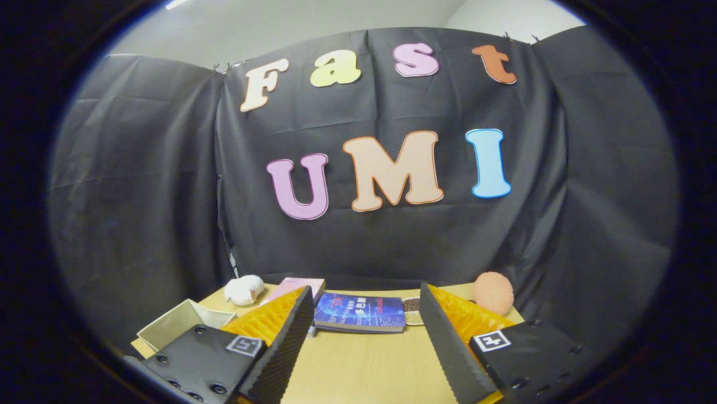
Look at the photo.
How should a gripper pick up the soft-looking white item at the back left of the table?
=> Gently, with a light squeeze.
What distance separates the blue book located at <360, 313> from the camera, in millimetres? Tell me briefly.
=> 541 mm or so.
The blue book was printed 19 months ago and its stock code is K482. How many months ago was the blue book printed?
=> The blue book was printed 19 months ago.
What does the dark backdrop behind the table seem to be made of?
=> It seems to be made of fabric.
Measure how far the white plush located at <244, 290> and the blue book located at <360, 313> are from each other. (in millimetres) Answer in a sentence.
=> My estimate is 458 mm.
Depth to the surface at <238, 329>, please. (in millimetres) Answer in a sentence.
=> It's about 78 mm away.
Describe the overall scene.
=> A two-fingered gripper reaches toward a light wooden table holding a few items, including a blue book, a pink item and a light-coloured bin. Behind it hangs a black curtain decorated with colourful letters spelling "Fast UMI".
